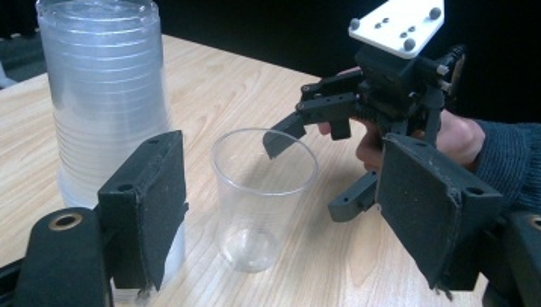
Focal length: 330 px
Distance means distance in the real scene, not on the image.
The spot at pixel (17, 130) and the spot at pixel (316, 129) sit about 35.1 cm from each other.
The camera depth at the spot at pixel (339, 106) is 28.0 cm.
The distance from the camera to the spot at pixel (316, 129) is 43.5 cm.
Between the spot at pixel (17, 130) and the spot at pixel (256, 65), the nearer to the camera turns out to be the spot at pixel (17, 130).
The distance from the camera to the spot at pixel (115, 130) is 14.9 cm.
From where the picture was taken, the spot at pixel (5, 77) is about 144.1 cm away.
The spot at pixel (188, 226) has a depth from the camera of 27.9 cm.
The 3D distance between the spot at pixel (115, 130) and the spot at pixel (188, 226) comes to 14.9 cm.
